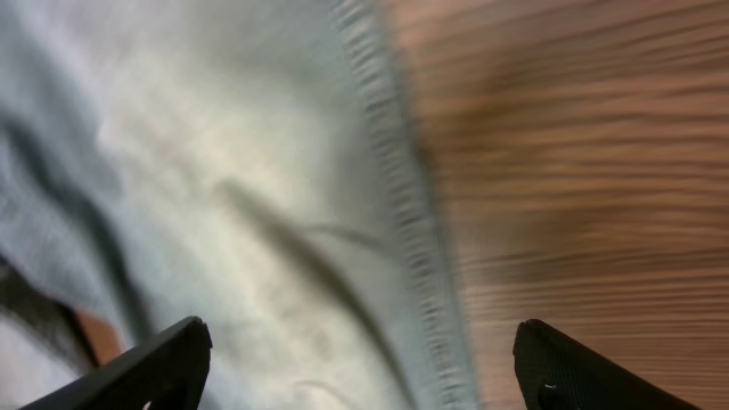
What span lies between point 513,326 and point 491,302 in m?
0.017

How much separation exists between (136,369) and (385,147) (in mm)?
125

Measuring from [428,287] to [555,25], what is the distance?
0.411ft

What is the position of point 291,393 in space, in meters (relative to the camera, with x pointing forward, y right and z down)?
(0.237, -0.045, 0.123)

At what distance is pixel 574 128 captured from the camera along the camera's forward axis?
0.145 m

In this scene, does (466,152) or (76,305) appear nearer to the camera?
(466,152)

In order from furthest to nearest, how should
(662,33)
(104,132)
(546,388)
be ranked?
(104,132) > (662,33) > (546,388)

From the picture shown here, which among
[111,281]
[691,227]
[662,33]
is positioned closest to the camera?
[662,33]

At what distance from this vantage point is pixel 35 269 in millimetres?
250

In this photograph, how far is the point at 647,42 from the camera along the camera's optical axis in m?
0.130

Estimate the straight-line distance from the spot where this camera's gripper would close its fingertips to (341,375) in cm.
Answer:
14.5

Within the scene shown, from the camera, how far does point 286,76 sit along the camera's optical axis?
164 millimetres

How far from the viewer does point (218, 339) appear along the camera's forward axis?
0.235 m

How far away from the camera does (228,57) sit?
16.7cm

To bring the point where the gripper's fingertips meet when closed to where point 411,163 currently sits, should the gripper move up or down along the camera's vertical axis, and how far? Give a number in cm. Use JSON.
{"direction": "up", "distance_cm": 5.3}

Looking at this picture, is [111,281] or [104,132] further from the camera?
[111,281]

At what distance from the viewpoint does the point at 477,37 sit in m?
0.142

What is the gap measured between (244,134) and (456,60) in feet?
0.337

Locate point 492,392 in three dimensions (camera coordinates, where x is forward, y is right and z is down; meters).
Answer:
(0.201, 0.072, 0.103)

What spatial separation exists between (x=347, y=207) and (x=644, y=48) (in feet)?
0.433

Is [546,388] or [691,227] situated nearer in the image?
[546,388]

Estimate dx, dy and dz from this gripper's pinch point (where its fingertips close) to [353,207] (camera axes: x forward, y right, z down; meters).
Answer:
(0.085, -0.003, -0.033)

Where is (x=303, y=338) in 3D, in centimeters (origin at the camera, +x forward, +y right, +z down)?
(21.8, -3.4, 8.0)

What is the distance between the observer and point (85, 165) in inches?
8.19

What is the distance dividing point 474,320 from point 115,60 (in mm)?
221

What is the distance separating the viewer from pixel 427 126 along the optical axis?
0.519 ft

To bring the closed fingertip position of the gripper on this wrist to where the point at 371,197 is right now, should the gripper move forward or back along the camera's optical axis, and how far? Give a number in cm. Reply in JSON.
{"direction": "forward", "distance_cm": 8.1}
